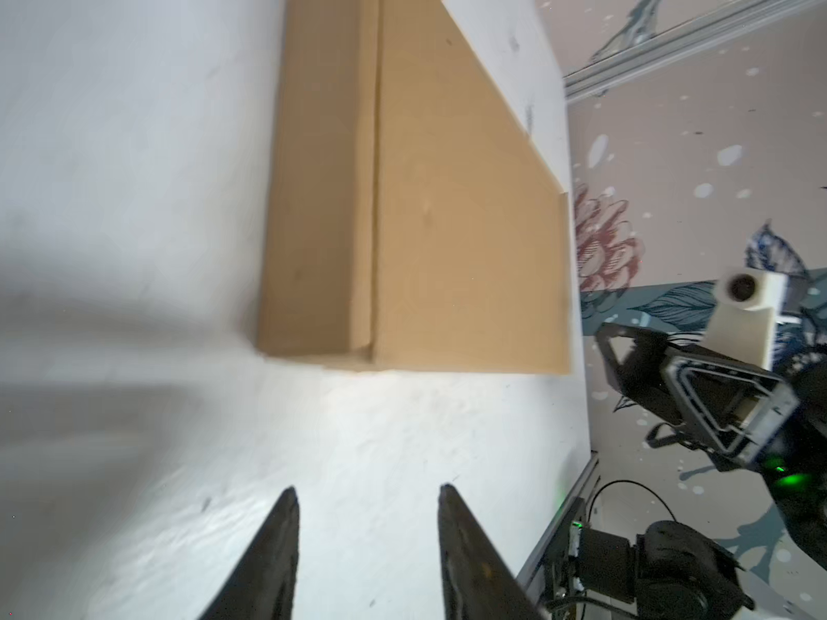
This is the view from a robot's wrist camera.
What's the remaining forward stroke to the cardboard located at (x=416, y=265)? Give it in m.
0.056 m
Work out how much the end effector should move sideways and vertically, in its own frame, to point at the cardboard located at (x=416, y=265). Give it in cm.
right 1.8 cm, then up 4.3 cm
